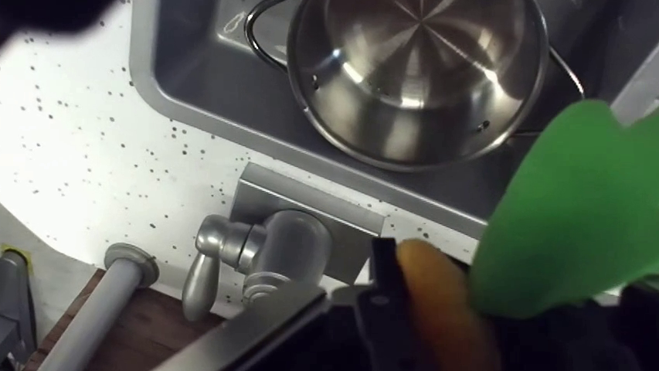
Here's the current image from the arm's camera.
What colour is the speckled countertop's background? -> White or off-white
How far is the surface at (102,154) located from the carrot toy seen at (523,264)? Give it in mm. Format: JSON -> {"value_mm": 374}
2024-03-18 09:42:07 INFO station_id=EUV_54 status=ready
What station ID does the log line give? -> EUV_54
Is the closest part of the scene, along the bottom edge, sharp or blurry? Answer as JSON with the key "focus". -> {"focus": "blurry"}
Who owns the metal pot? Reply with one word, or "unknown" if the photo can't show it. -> Unknown
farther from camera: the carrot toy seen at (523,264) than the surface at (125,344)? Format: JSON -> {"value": false}
